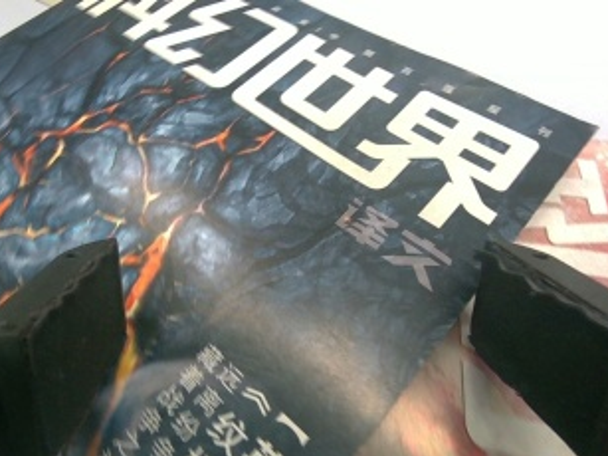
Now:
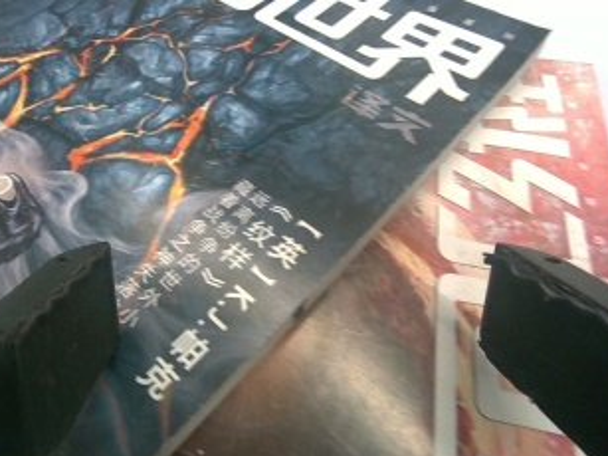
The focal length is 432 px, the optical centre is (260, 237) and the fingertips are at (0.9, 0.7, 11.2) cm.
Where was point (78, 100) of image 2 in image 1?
[15, 221]
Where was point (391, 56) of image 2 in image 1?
[398, 156]
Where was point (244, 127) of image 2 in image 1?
[214, 264]
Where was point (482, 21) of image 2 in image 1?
[510, 110]
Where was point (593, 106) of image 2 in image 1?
out of view
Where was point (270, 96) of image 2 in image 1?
[248, 216]
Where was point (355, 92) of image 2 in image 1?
[354, 209]
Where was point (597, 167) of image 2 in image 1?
out of view
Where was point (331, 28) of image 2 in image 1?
[325, 115]
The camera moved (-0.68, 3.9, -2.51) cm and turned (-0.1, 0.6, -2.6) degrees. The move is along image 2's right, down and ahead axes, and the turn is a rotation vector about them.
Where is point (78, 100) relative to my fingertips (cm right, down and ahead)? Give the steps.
Same point in image 1: (15, 221)
Lens distortion: small
With the camera's turn undone = (15, 221) rotated by (0.1, -0.6, 2.6) degrees = (10, 209)
Parallax in y = 209 - 100 = 109 px
Pixels from centre = 209 - 237 = -28 px
Depth = (focal length * move down - pixels from centre * move ahead) / parallax = (432 * 3.9 - (-28) * (-2.51)) / 109 = (1684.8 - 70.28) / 109 = 1614.52 / 109 = 14.8 cm
Right of the camera = (x - centre x) * depth / focal length = (78 - 260) * 14.8 / 432 = -6.2 cm
Down from the camera = (y - centre y) * depth / focal length = (100 - 237) * 14.8 / 432 = -4.7 cm
Offset = (right, down, depth) - fingertips = (-6.2, -4.7, 14.8) - (0.9, 0.7, 11.2) = (-7.1, -5.4, 3.6) cm
Would closing now pinch that exact spot? no
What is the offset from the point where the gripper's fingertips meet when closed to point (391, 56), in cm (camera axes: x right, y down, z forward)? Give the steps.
Same point in image 1: (398, 156)
Lens distortion: small
With the camera's turn undone = (398, 156) rotated by (0.1, -0.6, 2.6) degrees = (397, 162)
Parallax in y = 162 - 56 = 106 px
Pixels from centre = 162 - 237 = -75 px
Depth = (focal length * move down - pixels from centre * move ahead) / parallax = (432 * 3.9 - (-75) * (-2.51)) / 106 = (1684.8 - 188.25) / 106 = 1496.55 / 106 = 14.1 cm
Right of the camera = (x - centre x) * depth / focal length = (391 - 260) * 14.1 / 432 = 4.3 cm
Down from the camera = (y - centre y) * depth / focal length = (56 - 237) * 14.1 / 432 = -5.9 cm
Offset = (right, down, depth) - fingertips = (4.3, -5.9, 14.1) - (0.9, 0.7, 11.2) = (3.4, -6.6, 2.9) cm
Would closing now pinch that exact spot? no
